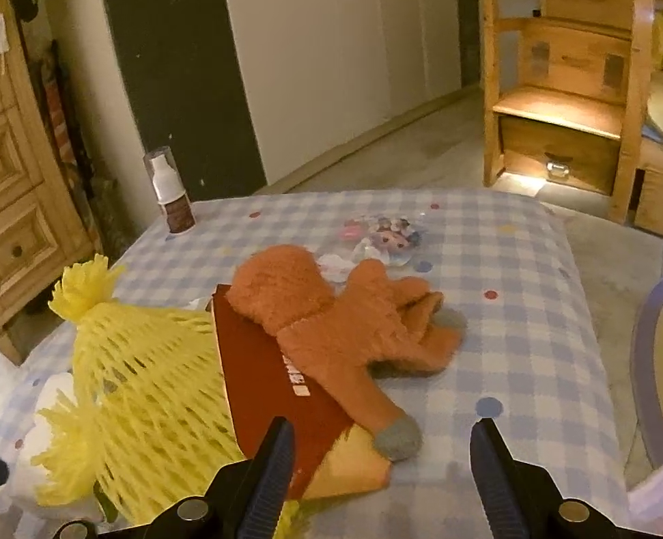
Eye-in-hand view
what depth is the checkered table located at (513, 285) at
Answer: From the viewpoint of this photo, the checkered table located at (513, 285) is 0.285 m away.
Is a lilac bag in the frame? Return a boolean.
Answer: false
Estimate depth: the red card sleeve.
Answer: Along the camera's viewing axis, the red card sleeve is 0.202 m out.
